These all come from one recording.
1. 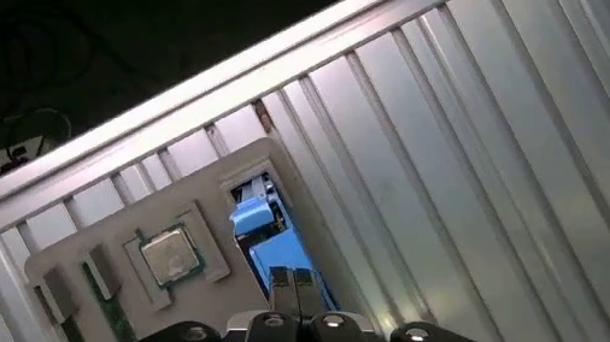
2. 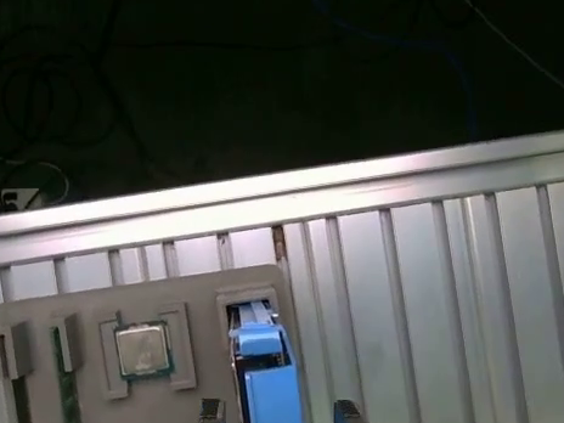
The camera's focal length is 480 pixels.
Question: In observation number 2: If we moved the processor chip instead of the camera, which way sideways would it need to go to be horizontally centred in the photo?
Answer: Right.

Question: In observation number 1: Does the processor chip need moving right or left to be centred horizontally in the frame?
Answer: Right.

